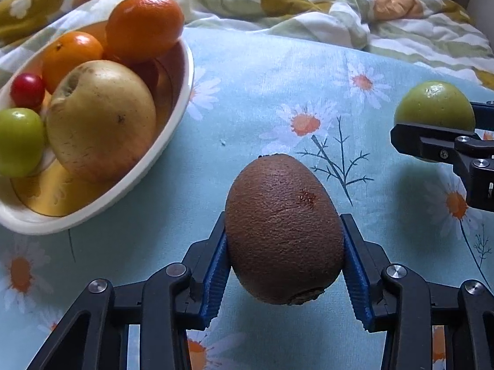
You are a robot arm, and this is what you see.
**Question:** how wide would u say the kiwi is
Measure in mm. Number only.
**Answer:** 45

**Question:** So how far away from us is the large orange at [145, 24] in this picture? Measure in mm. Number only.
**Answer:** 139

